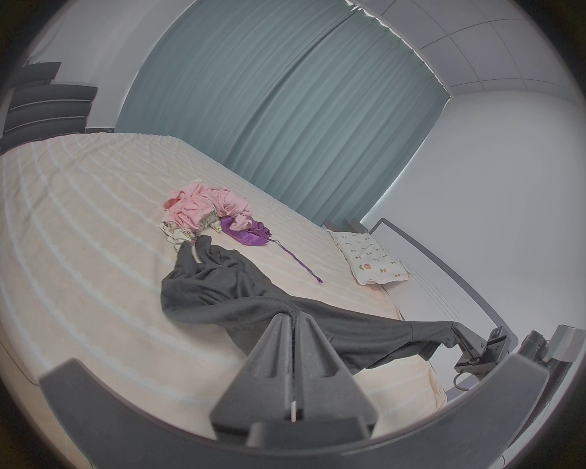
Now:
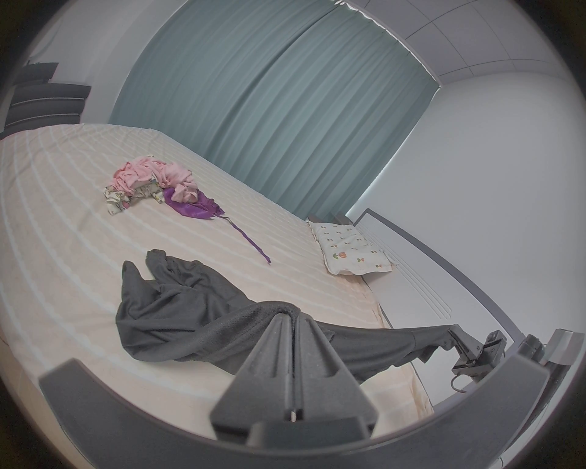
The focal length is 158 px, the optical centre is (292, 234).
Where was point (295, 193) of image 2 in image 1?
[313, 201]
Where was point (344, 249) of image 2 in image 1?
[368, 261]
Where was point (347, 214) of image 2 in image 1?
[361, 222]
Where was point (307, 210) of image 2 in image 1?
[323, 217]
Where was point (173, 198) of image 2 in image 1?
[232, 227]
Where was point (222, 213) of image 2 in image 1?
[271, 236]
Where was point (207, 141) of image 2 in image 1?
[227, 148]
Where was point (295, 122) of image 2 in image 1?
[315, 133]
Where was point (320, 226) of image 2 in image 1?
[341, 235]
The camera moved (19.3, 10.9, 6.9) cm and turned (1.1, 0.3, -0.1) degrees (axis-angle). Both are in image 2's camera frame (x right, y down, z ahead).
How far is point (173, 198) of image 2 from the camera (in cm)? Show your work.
In image 1: (232, 227)
Lens distortion: too large to triangulate
Depth by eye ~ 43.0 cm
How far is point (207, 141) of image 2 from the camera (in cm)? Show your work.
In image 1: (227, 148)
Lens distortion: too large to triangulate
Depth by eye ~ 131.0 cm
